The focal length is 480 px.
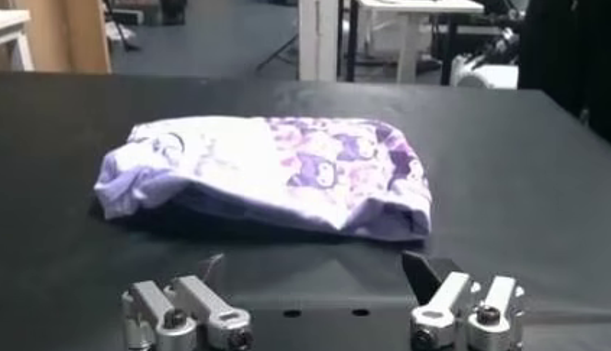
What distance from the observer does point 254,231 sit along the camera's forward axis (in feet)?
1.293

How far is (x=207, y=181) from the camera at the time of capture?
14.85 inches

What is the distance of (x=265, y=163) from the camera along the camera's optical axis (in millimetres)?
419

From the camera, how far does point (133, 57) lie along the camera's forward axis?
13.010ft

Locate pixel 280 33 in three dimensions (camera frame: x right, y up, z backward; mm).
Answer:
(-257, 1467, -4867)

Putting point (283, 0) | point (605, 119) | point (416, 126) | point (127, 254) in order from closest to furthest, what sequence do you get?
point (127, 254) < point (416, 126) < point (605, 119) < point (283, 0)

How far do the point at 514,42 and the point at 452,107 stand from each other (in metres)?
1.691

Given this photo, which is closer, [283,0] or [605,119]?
[605,119]

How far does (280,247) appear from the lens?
1.233ft

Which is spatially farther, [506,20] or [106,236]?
[506,20]

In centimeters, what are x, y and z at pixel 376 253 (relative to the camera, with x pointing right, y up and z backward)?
(5.5, -6.0, -37.4)

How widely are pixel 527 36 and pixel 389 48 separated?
2.589 meters

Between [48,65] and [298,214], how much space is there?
2364mm

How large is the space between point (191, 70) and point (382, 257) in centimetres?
355.8

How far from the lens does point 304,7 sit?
1366mm

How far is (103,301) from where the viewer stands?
31.9 centimetres

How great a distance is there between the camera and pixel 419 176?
41.6cm

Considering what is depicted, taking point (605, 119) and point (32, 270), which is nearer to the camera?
point (32, 270)

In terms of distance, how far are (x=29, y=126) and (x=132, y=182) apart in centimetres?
27.2

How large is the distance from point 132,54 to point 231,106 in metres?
3.814

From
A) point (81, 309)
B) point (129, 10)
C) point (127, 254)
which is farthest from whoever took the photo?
point (129, 10)

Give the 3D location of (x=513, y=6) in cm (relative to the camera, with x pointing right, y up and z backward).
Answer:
(102.1, 82.9, -231.4)

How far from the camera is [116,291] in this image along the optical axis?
32.7cm
